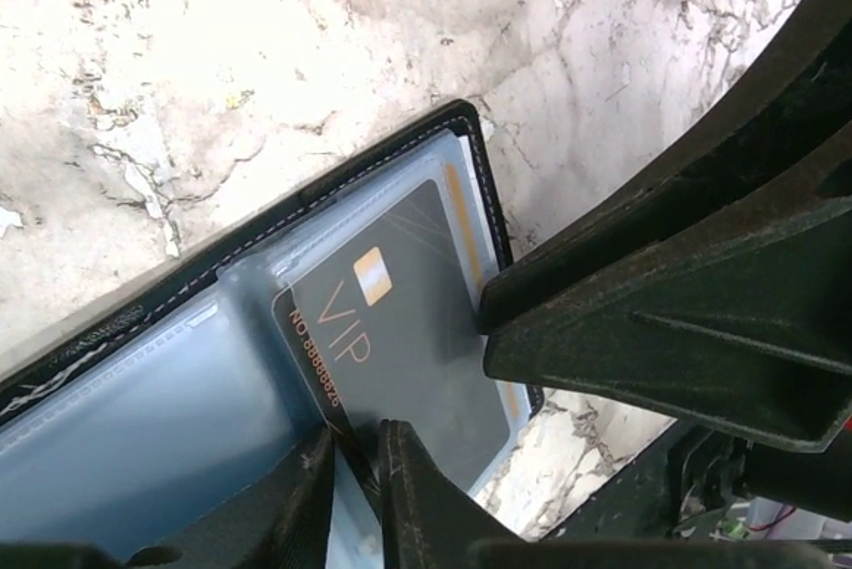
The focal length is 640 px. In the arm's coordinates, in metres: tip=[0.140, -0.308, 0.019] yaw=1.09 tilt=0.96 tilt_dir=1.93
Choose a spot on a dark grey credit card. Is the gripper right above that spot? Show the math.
Dark grey credit card: pixel (375, 315)
Spot straight below the gripper: (355, 432)
Gap right in the picture ~ 0.006 m
Gap up in the picture ~ 0.027 m
Picture right, in the arm's axes = (cos(yaw), sin(yaw)) = (cos(1.09), sin(1.09)) = (0.462, 0.887)
Picture up, in the arm's axes = (-sin(yaw), cos(yaw)) = (-0.887, 0.462)
Move = gap right * picture right + gap up * picture up = 0.006 * (0.462, 0.887) + 0.027 * (-0.887, 0.462) = (-0.021, 0.018) m
Goal = tip + move = (0.140, -0.308) + (-0.021, 0.018) = (0.119, -0.290) m
Length of the move = sqrt((-0.021)**2 + 0.018**2) = 0.028 m
Lined up (within 0.02 m)? 0.028 >= 0.02, so no
